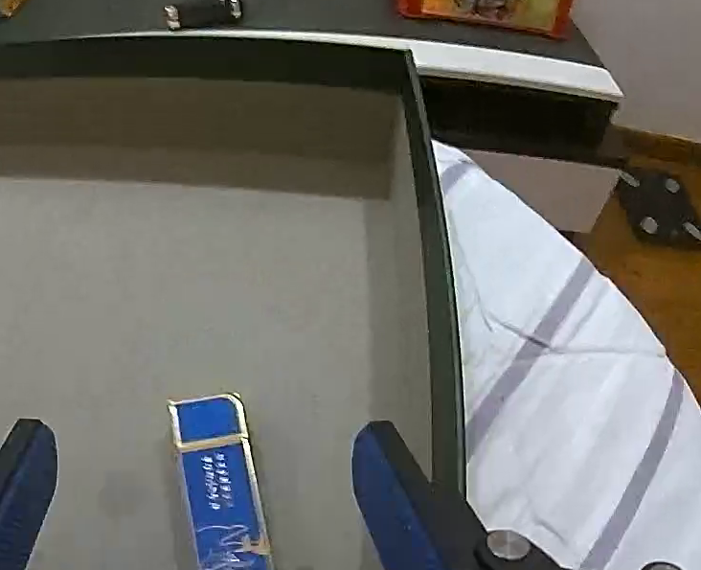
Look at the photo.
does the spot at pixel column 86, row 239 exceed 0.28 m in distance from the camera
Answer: no
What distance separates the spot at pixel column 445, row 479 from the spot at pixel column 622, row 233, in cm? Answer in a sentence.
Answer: A string stretched from the spot at pixel column 445, row 479 to the spot at pixel column 622, row 233 would measure 133.5 cm.
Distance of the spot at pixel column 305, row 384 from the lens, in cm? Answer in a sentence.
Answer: The estimated depth of the spot at pixel column 305, row 384 from the camera is 17.9 cm.
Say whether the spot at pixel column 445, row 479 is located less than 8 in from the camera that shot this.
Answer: yes
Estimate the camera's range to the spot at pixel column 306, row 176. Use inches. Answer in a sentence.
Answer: The camera is separated from the spot at pixel column 306, row 176 by 9.1 in.
